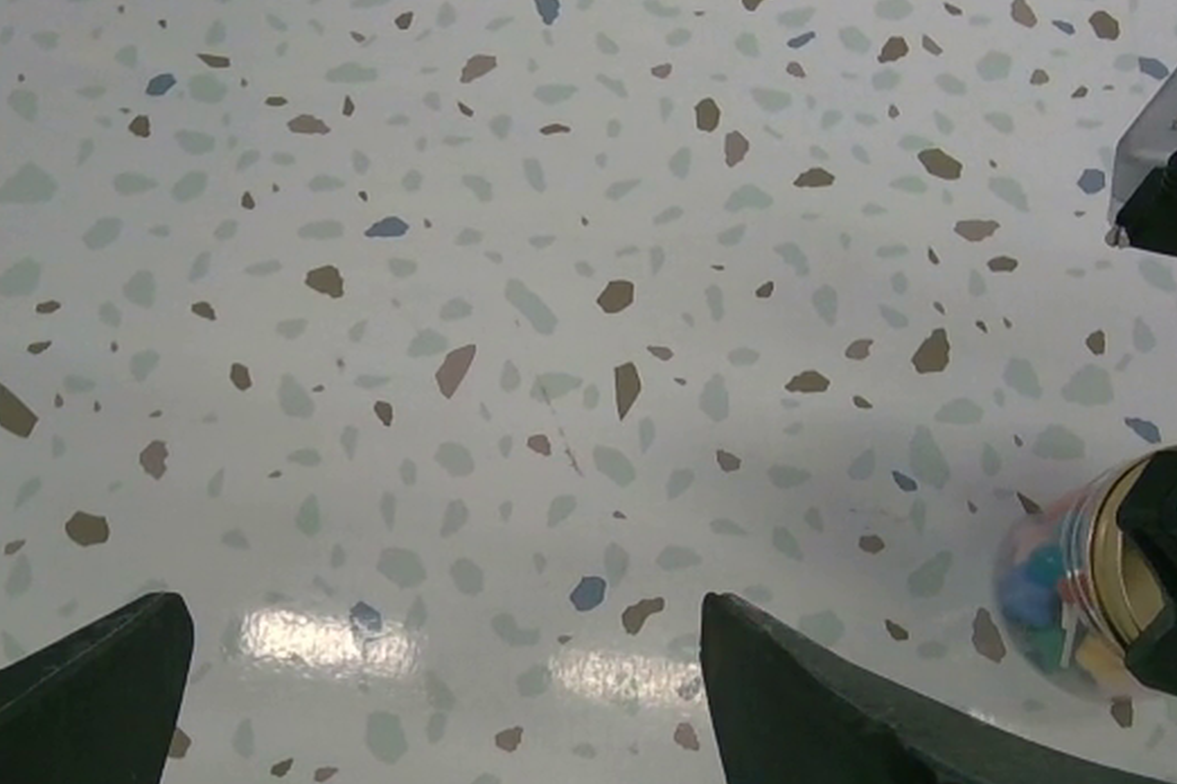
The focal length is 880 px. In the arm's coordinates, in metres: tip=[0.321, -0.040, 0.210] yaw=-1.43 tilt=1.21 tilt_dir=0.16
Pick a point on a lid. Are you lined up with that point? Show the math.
Lid: pixel (1160, 505)
Where the gripper would land if lowered vertically: (478, 722)
Gap right in the image: about 0.158 m
Gap up in the image: about 0.032 m
Image right, in the arm's axes = (cos(yaw), sin(yaw)) = (cos(-1.43), sin(-1.43)) = (0.140, -0.990)
Image up, in the arm's axes = (-sin(yaw), cos(yaw)) = (0.990, 0.140)
Move = gap right * image right + gap up * image up = 0.158 * (0.140, -0.990) + 0.032 * (0.990, 0.140) = (0.054, -0.152) m
Target = tip + move = (0.321, -0.040) + (0.054, -0.152) = (0.375, -0.192) m
Distance to move = sqrt(0.054^2 + (-0.152)^2) = 0.161 m
Lined up (within 0.02 m)? 0.161 >= 0.02, so no
